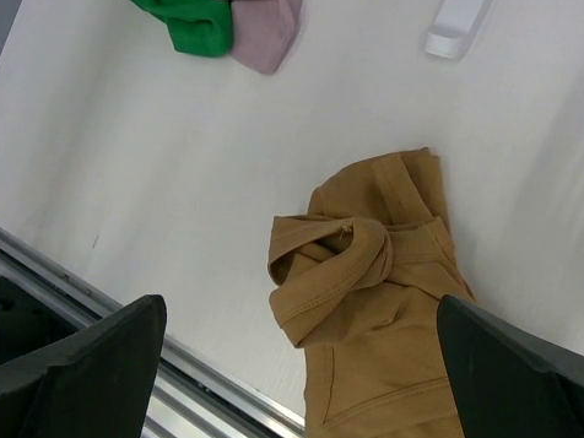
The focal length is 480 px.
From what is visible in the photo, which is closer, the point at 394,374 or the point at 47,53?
the point at 394,374

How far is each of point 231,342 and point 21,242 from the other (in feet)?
1.024

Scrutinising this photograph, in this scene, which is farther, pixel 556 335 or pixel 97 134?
pixel 97 134

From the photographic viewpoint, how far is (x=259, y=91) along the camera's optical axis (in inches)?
18.04

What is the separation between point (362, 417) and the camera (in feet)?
1.037

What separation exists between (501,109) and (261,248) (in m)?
0.224

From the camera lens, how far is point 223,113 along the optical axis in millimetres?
471

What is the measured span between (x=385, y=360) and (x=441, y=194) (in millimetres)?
131

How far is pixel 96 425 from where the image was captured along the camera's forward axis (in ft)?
0.331

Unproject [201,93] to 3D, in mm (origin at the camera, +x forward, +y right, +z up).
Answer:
(487, -89, 124)

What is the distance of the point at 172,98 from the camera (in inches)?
19.79

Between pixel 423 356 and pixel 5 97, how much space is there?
0.601 metres

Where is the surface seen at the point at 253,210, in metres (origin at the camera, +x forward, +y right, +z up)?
(0.438, -0.035, 0.007)

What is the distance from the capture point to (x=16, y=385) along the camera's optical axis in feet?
0.263

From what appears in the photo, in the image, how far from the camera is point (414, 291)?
1.033 feet

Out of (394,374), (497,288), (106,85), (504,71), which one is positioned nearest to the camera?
(394,374)

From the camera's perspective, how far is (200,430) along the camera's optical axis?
422mm

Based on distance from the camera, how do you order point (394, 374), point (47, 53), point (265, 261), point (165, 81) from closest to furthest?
point (394, 374) < point (265, 261) < point (165, 81) < point (47, 53)

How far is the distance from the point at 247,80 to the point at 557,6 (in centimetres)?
26.5

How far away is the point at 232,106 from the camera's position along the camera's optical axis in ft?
1.535

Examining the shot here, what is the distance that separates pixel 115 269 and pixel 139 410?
0.395 metres

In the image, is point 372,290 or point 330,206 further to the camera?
point 330,206

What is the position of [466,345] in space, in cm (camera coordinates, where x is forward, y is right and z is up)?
(12.3, 4.6, -3.3)
